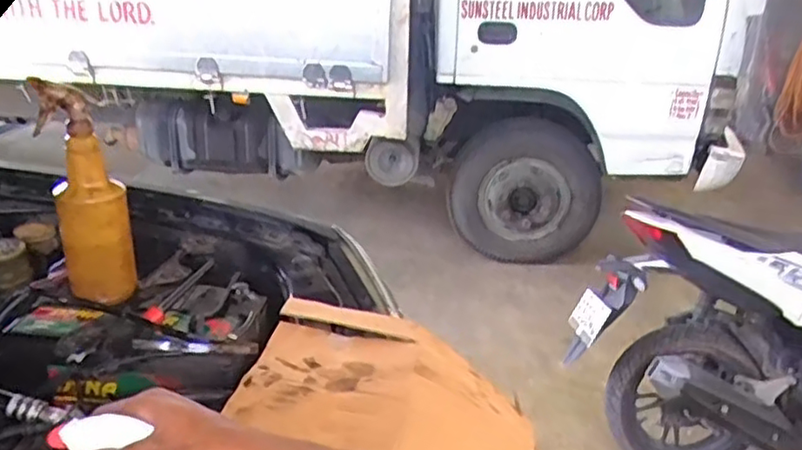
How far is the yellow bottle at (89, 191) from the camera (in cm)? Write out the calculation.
Endpoints: (60, 85), (114, 304)
True size: about 30.0 cm
Size in the image = sqrt((114 - 60)^2 + (304 - 85)^2) = 226 px
Focal length: about 640 px
Distance from the camera = focal length * true size / size in the image = 640 * 30.0 / 226 = 85.0 cm
